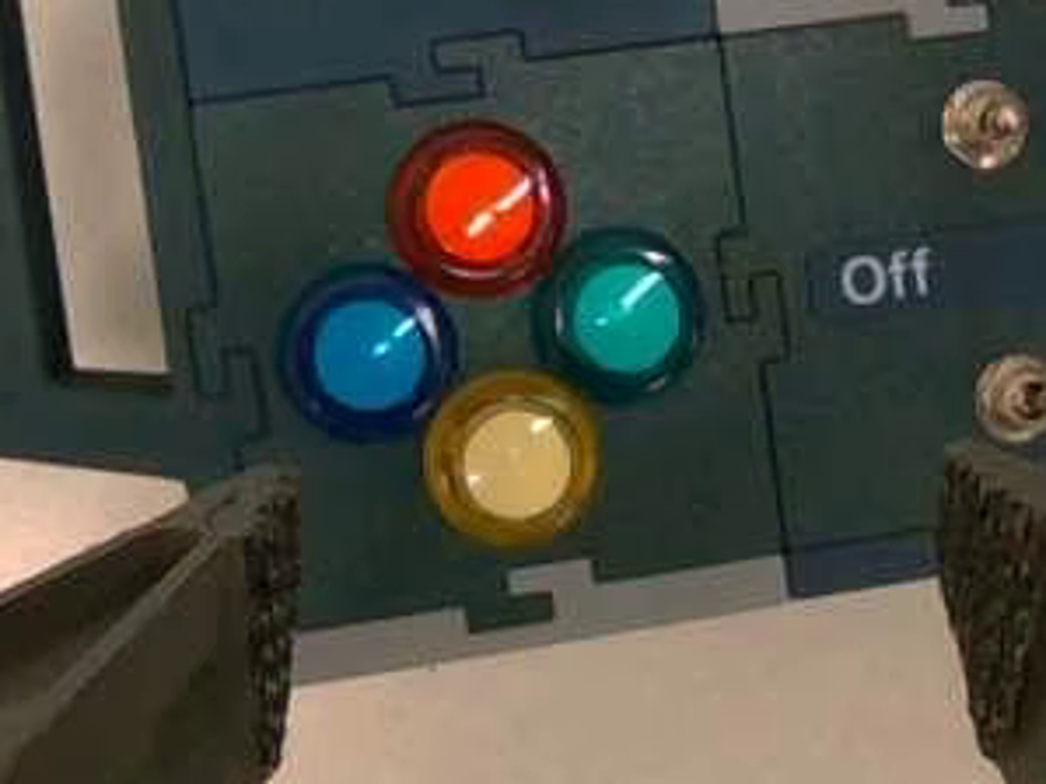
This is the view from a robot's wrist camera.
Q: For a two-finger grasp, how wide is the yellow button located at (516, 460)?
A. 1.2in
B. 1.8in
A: A
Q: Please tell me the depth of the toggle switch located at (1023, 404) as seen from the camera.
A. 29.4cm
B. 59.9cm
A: A
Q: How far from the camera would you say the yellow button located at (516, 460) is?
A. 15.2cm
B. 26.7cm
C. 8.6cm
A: B
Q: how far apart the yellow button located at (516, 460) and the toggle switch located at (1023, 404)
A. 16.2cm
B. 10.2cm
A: B
